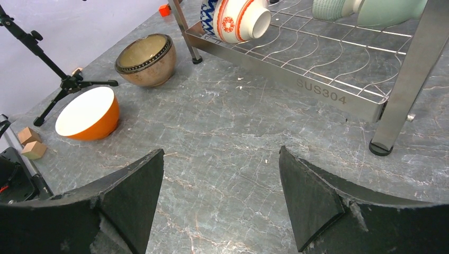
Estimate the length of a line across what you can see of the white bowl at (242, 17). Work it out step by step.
Physical span ≈ 9.5 cm
Opposite edges: (213, 21), (270, 21)
Apparent span = 270 - 213 = 57 px
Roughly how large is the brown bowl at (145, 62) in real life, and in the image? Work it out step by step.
Physical span ≈ 12.4 cm
Opposite edges: (116, 60), (176, 60)
Apparent span = 176 - 116 = 60 px
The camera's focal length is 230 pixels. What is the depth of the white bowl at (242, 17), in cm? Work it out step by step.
Distance from the camera = focal length · physical span / apparent span = 230 · 9.5 / 57 = 38.3 cm
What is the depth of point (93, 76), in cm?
61.1
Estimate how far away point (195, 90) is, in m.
0.441
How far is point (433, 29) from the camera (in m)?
0.157
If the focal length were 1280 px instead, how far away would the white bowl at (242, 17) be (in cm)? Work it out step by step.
Distance from the camera = focal length · physical span / apparent span = 1280 · 9.5 / 57 = 213.3 cm
